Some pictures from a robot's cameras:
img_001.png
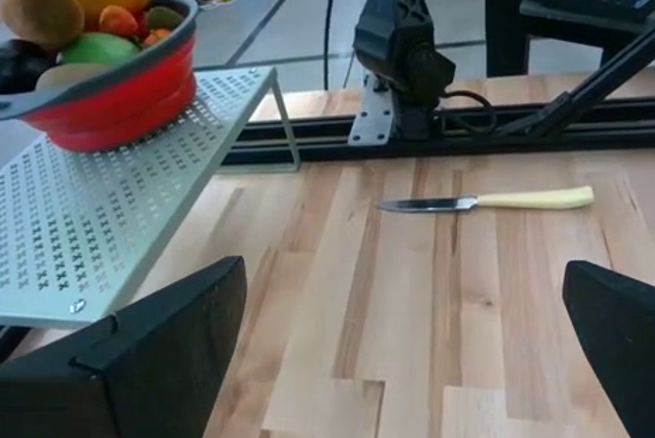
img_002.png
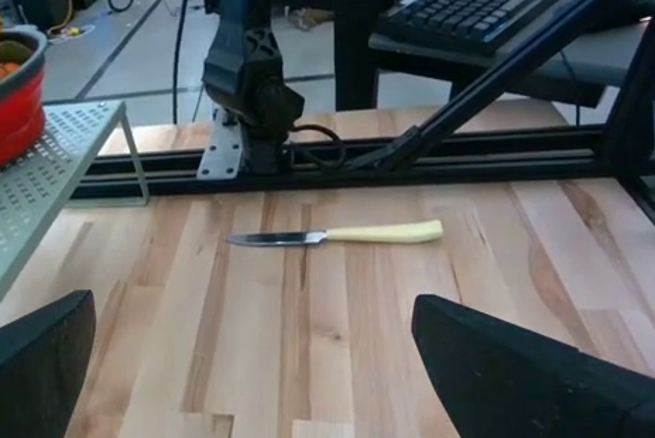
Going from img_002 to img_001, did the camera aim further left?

yes

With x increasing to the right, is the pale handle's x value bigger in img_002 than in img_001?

no

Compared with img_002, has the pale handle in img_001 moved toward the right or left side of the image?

right

